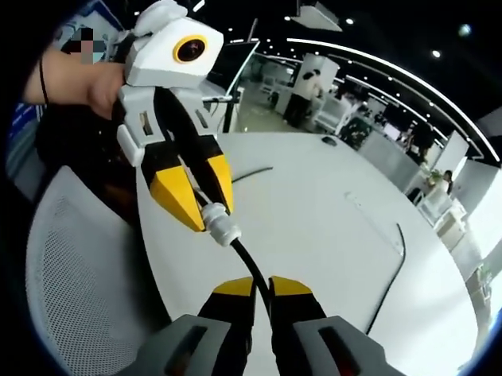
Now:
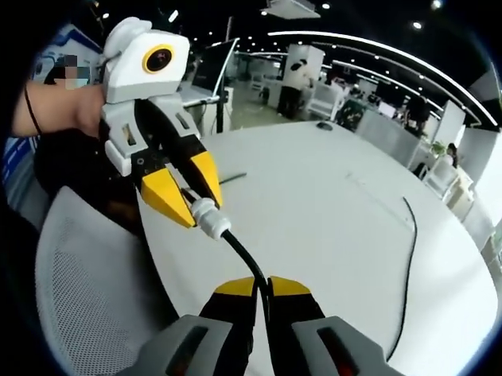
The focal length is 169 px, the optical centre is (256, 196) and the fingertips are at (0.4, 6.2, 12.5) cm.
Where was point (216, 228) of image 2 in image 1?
[227, 236]
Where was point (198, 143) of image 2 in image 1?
[215, 145]
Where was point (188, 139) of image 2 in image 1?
[207, 139]
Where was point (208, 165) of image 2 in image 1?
[223, 170]
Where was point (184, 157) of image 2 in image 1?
[201, 158]
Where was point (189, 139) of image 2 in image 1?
[207, 139]
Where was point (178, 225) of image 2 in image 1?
[185, 226]
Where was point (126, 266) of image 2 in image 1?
[117, 255]
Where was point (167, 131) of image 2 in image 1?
[186, 127]
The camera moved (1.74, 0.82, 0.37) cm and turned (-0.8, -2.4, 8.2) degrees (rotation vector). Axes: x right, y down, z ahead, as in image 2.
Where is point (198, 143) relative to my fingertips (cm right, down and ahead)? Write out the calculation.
In image 1: (215, 145)
Lens distortion: too large to triangulate
Estimated depth: about 14.0 cm
Right of the camera: about -5.2 cm
Down from the camera: about -4.7 cm
From the fingertips = (right, down, depth) - fingertips = (-5.2, -4.7, 14.0) - (0.4, 6.2, 12.5) = (-5.6, -10.9, 1.5) cm
Between the fingers? no
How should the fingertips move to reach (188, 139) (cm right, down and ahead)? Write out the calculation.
In image 1: (207, 139)
Lens distortion: too large to triangulate
Estimated depth: about 13.6 cm
Right of the camera: about -6.0 cm
Down from the camera: about -5.1 cm
From the fingertips = (right, down, depth) - fingertips = (-6.0, -5.1, 13.6) - (0.4, 6.2, 12.5) = (-6.4, -11.3, 1.1) cm
Between the fingers? no
